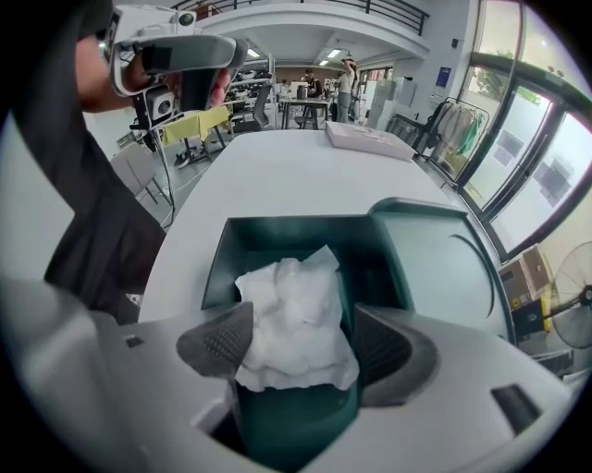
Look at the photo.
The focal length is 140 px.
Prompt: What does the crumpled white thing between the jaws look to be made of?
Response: Tissue or thin paper

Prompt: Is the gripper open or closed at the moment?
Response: Open, at least partly

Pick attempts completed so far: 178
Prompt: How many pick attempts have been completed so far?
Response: So far, 178 pick attempts have been completed.

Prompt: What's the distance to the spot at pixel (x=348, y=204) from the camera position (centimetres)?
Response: About 21.8 centimeters.

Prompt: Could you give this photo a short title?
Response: Gripper over an open container

